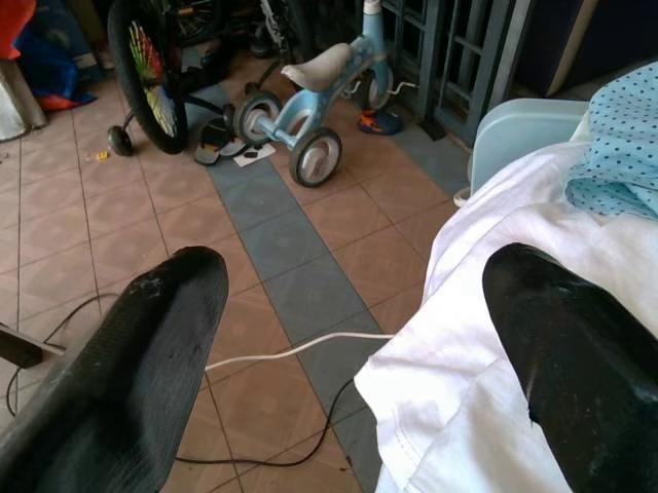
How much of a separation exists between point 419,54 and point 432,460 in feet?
3.885

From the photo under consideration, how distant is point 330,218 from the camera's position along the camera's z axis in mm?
1084

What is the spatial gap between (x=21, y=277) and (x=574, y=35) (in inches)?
61.99

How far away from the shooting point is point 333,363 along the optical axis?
0.864 meters

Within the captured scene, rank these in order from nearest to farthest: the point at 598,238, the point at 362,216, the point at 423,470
the point at 423,470 → the point at 598,238 → the point at 362,216

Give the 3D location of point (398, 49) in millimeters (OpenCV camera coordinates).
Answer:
(190, -571, 1212)

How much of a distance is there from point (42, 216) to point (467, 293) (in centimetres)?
131.6

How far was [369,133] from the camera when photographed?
1.263 meters

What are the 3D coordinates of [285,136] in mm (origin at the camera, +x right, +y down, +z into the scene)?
(-133, -301, 1153)

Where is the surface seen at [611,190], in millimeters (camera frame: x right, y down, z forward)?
(159, -31, 236)

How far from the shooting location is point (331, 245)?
103.3cm

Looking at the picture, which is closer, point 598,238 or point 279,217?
point 598,238

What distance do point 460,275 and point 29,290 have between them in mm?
1146

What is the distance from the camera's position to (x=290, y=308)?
0.942 meters

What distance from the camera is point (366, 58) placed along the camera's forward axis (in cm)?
114.9

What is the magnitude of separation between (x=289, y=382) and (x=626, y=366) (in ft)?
2.761

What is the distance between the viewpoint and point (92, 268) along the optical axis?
105.0cm

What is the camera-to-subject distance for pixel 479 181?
37.8 cm

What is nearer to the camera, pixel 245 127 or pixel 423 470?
pixel 423 470

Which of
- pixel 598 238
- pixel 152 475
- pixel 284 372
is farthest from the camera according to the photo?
pixel 284 372

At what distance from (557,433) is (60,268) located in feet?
4.043

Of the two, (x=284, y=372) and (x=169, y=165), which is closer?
(x=284, y=372)

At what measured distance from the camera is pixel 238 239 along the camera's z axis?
3.506 feet
